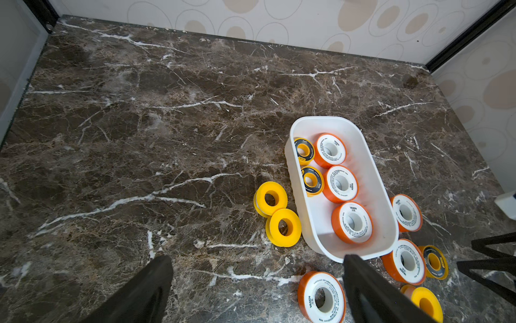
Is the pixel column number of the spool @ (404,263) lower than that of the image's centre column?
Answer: no
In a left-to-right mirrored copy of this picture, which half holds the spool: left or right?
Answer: left
